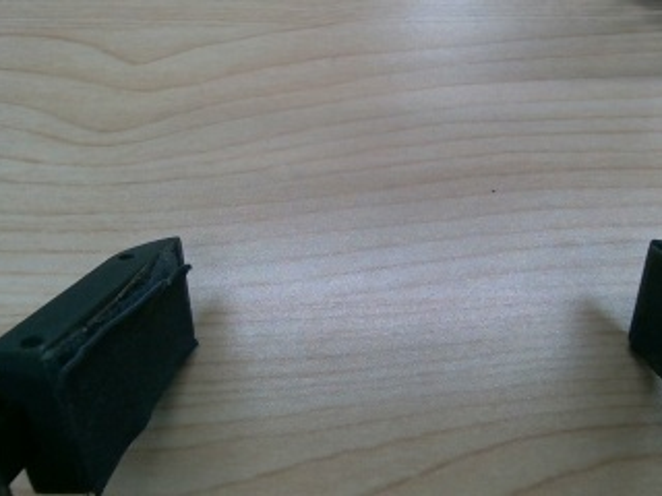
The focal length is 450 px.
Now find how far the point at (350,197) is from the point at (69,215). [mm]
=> 69 mm
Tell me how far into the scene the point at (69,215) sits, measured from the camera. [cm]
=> 11.5 cm
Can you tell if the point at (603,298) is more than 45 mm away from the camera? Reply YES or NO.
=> YES
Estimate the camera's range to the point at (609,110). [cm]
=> 11.5 cm
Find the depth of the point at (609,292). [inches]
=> 3.8 in
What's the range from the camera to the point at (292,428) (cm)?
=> 9.1 cm
